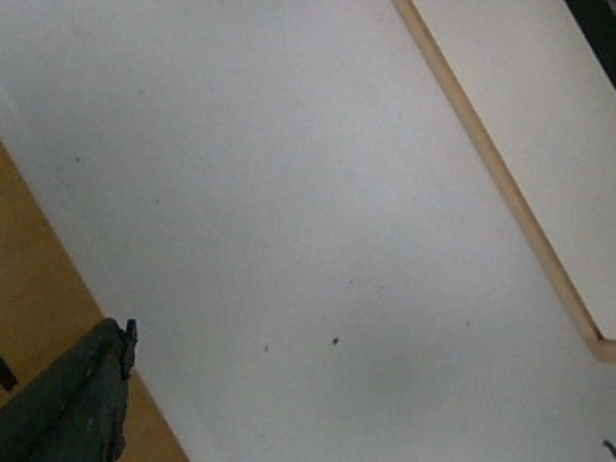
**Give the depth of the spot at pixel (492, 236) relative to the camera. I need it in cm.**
32 centimeters

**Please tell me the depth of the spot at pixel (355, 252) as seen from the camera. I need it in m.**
0.31 meters

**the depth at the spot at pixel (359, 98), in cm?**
32 centimeters

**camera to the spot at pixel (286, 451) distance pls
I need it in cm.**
30 centimeters

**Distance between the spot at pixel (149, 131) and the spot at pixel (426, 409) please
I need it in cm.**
15 centimeters

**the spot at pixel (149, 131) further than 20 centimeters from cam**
yes

